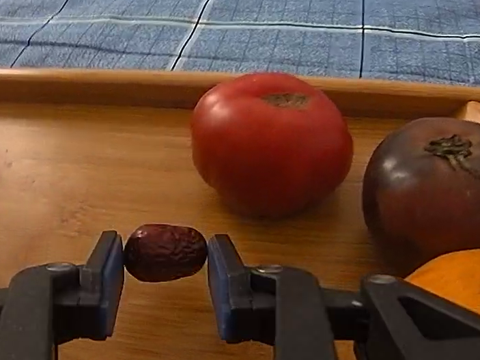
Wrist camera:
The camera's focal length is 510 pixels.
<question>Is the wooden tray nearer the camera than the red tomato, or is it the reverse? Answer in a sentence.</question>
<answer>The red tomato is nearer.</answer>
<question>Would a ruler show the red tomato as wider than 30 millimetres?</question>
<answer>Yes</answer>
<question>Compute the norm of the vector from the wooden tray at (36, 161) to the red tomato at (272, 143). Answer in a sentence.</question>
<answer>It's about 116 millimetres.</answer>
